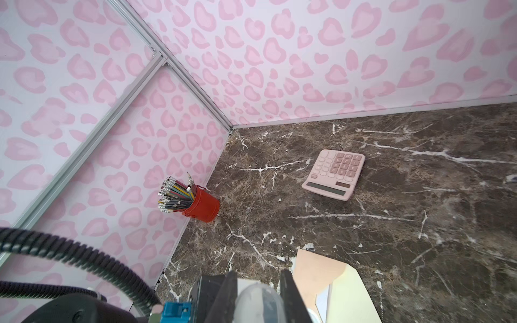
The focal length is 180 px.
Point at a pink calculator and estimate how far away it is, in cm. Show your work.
Location: (332, 177)
Edges: (314, 164), (357, 180)
Apparent size = √((357 - 314)² + (180 - 164)²) = 46 px
True size ≈ 11.7 cm
Distance = focal length × true size / apparent size = 180 × 11.7 / 46 = 45.8 cm
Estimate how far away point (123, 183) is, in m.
0.620
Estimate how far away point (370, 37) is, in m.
0.414
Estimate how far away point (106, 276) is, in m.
0.098
